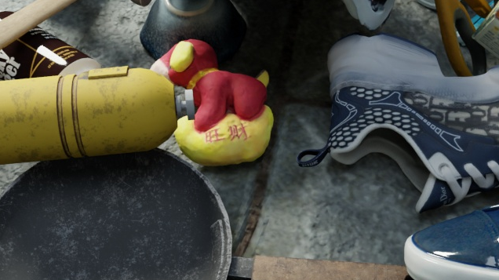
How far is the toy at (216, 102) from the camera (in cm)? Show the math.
Opposite edges: (202, 40), (203, 166)
Actual size ≈ 11.4 cm
Size in pixels = √((203 - 202)² + (166 - 40)²) = 126 px
Focal length ≈ 720 px
Distance from the camera = focal length × actual size / size in pixels = 720 × 11.4 / 126 = 65.1 cm
